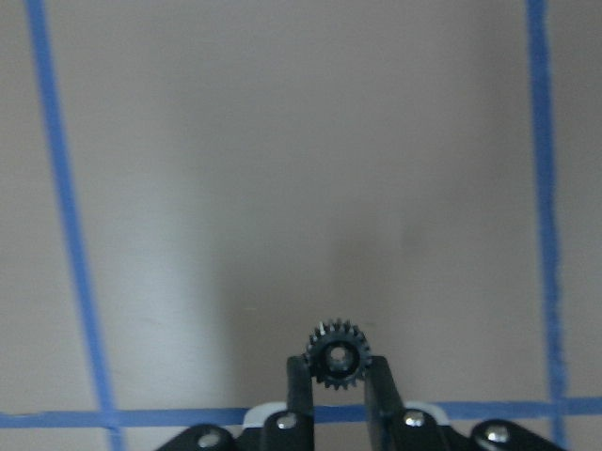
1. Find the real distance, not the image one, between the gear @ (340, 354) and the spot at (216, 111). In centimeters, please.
roughly 14.7 centimeters
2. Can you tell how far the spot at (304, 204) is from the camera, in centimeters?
roughly 24.0 centimeters
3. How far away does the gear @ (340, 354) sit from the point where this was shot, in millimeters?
roughly 160 millimeters
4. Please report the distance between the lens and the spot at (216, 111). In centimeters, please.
roughly 23.8 centimeters
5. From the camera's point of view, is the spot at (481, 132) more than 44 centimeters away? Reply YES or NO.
NO
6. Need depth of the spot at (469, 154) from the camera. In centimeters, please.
roughly 22.1 centimeters
